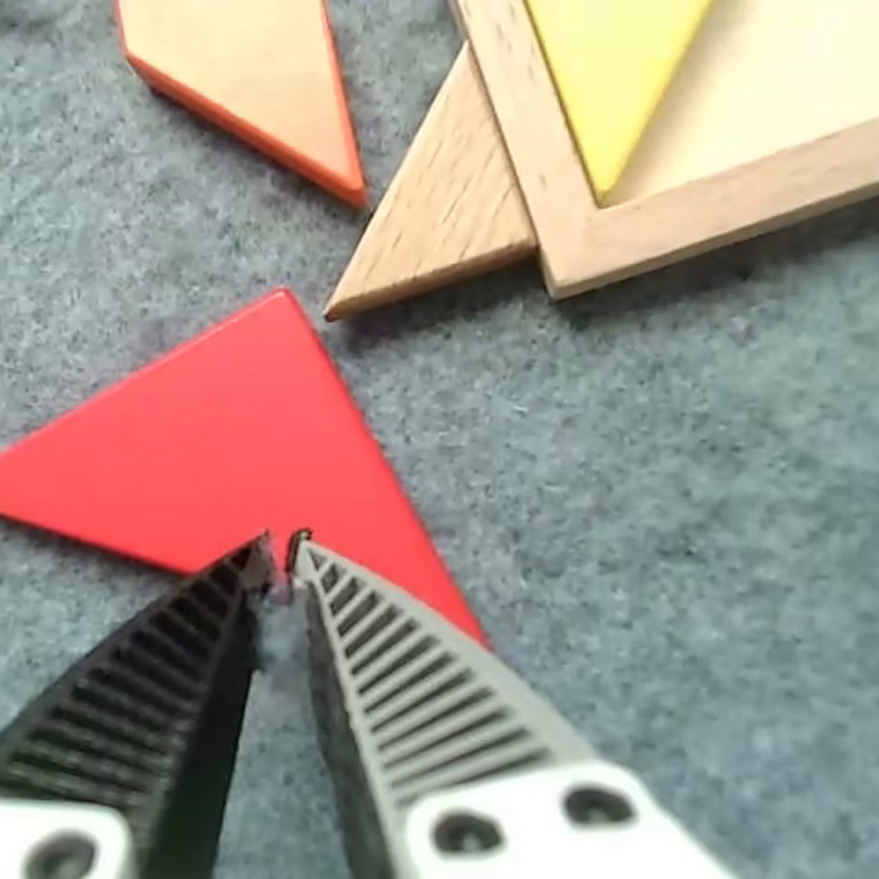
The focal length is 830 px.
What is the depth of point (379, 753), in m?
0.083
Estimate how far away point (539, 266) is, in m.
0.133
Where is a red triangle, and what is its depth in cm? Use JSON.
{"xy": [235, 440], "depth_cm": 13.1}
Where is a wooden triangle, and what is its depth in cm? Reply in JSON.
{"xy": [251, 65], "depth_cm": 13.3}
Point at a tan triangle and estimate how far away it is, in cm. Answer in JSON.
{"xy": [451, 220], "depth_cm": 12.7}
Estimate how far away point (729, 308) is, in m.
0.128
